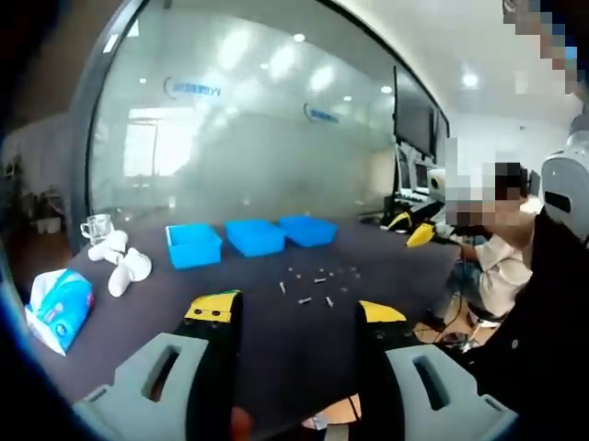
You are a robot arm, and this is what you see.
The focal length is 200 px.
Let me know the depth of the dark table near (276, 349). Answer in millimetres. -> 189 mm
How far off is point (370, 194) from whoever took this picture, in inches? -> 51.0 in
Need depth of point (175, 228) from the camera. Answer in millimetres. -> 445 mm
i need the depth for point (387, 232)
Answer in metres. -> 0.738 m
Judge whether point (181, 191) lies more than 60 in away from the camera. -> no
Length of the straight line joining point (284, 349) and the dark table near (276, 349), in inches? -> 0.4 in
